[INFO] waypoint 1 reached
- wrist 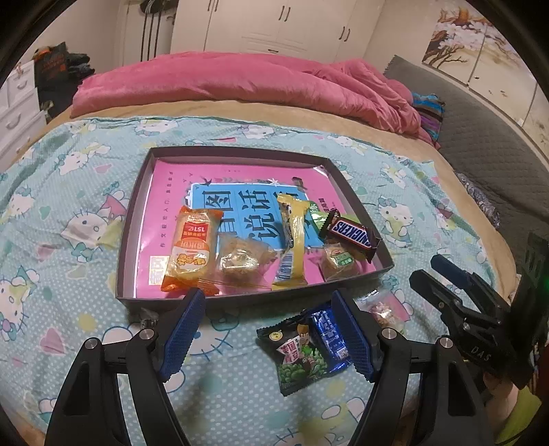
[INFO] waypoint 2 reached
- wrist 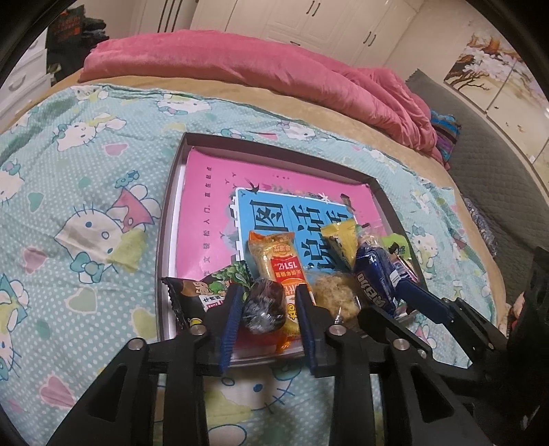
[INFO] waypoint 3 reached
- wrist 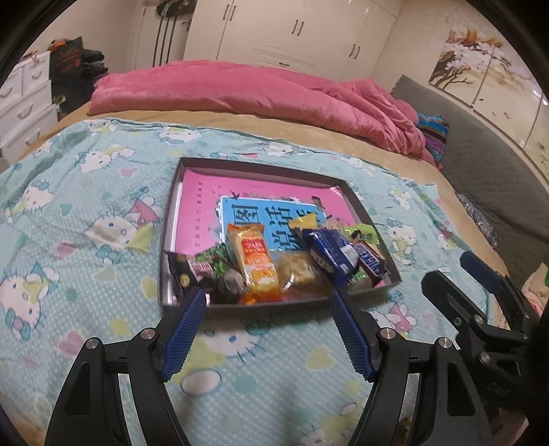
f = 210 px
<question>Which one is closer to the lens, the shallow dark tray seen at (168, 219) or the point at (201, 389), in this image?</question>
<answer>point at (201, 389)</answer>
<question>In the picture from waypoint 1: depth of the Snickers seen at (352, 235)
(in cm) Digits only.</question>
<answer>22.6</answer>
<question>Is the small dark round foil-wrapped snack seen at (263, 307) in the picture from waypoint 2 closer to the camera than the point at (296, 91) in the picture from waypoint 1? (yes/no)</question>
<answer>yes</answer>
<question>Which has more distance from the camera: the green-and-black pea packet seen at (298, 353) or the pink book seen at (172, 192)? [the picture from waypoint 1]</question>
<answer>pink book</answer>
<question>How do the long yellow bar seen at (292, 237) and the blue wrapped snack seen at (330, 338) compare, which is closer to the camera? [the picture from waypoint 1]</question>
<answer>blue wrapped snack</answer>
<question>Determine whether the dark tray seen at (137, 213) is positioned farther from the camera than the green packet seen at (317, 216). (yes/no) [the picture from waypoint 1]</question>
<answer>no</answer>
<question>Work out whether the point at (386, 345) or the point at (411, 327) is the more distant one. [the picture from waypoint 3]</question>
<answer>point at (411, 327)</answer>
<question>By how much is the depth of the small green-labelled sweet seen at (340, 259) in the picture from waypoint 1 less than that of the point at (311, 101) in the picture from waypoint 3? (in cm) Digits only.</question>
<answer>40.4</answer>
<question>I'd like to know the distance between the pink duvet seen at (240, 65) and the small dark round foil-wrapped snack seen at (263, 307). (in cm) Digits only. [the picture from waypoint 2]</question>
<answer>53.5</answer>
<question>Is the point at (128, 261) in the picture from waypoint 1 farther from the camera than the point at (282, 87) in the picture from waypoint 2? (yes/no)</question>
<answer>no</answer>
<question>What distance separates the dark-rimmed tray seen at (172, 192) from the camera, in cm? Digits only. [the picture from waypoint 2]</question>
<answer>17.4</answer>
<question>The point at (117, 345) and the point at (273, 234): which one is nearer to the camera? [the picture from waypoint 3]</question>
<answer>point at (117, 345)</answer>
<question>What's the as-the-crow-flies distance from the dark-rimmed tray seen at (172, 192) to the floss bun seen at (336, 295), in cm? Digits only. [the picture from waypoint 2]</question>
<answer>16.8</answer>
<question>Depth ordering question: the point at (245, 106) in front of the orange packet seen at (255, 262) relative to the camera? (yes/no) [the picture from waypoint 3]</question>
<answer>no</answer>
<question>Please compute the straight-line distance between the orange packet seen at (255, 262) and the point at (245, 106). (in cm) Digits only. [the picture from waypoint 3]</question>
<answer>51.3</answer>
